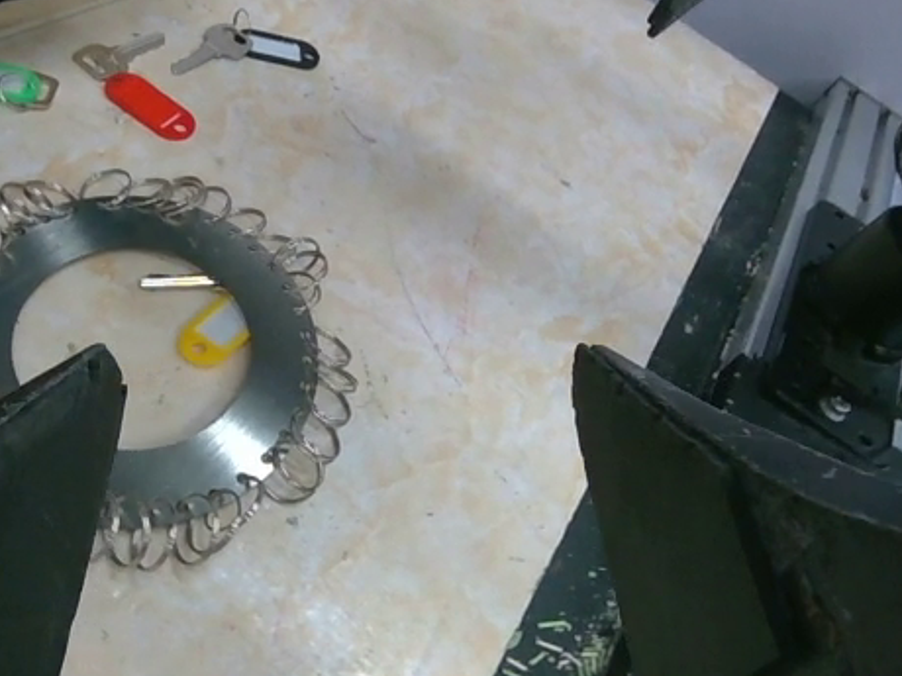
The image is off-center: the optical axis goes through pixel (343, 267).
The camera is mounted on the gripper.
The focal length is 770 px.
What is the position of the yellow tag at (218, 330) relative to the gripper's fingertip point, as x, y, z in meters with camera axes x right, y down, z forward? [-0.050, 0.005, 0.153]
